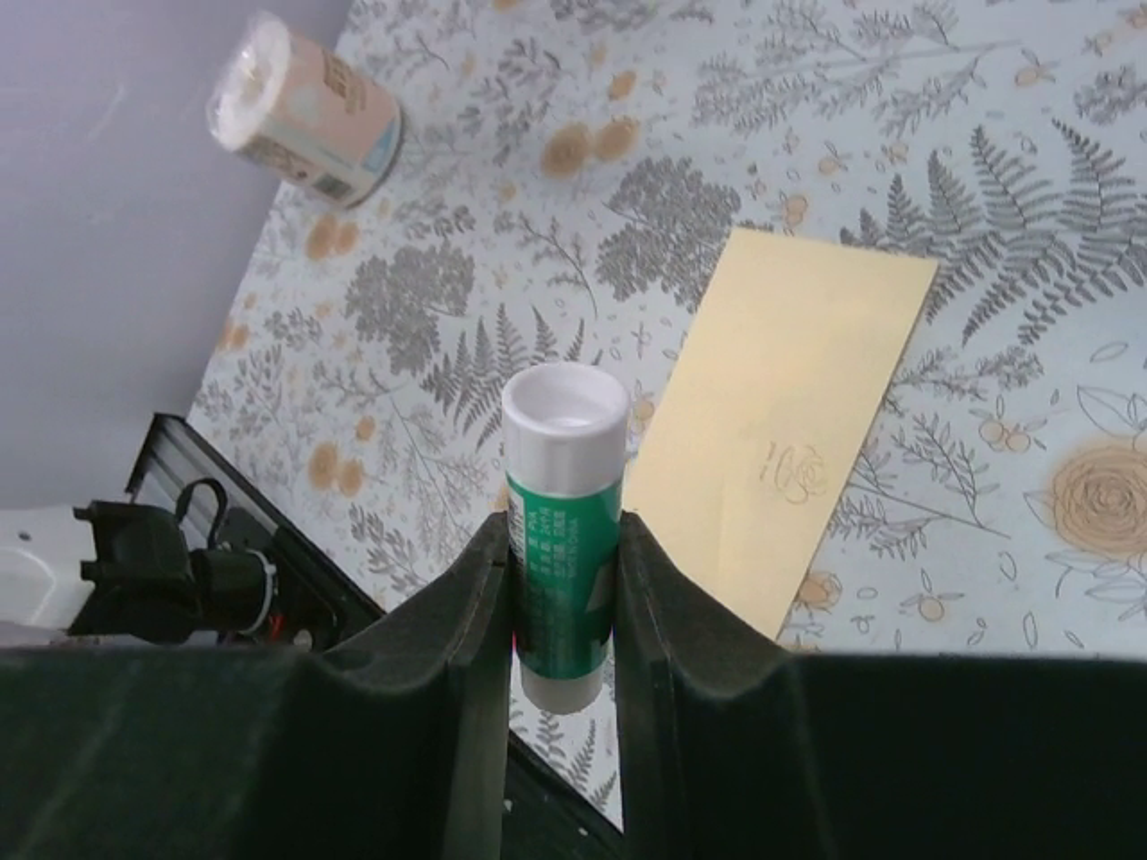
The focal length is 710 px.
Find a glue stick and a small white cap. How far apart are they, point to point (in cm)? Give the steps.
Glue stick: at (563, 411), depth ≈ 10.5 cm
Small white cap: at (560, 697), depth ≈ 13.6 cm
Offset across the image ≈ 5.4 cm
Depth offset = 13.6 - 10.5 = 3.1 cm
Straight-line distance = √(offset across the image² + depth offset²) = √(5.4² + 3.1²) = 6.2 cm
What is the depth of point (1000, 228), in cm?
30.0
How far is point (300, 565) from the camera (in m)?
0.545
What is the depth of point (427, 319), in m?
0.521
